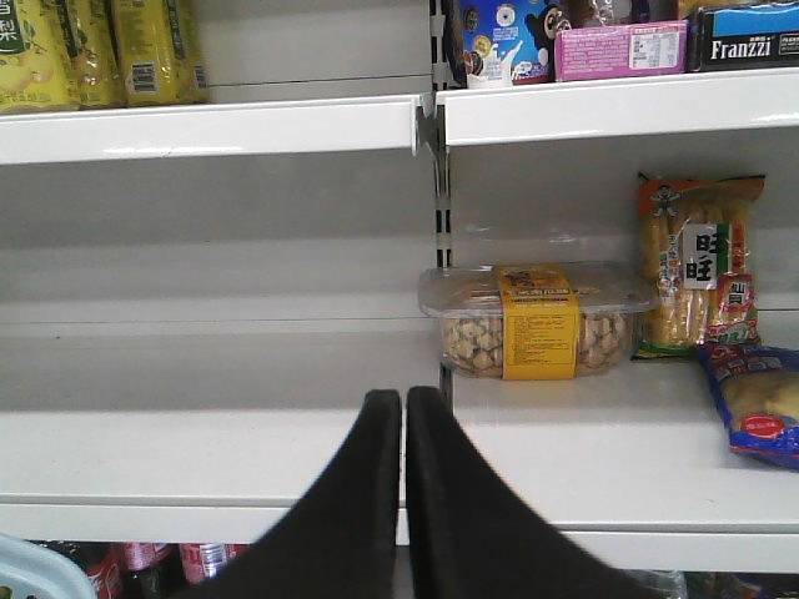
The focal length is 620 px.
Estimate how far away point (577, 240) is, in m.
0.743
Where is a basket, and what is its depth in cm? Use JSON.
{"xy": [34, 570], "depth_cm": 35.2}
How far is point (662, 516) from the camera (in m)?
0.439
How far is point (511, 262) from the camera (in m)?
0.759
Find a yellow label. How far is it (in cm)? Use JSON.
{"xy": [539, 300], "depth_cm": 61.3}
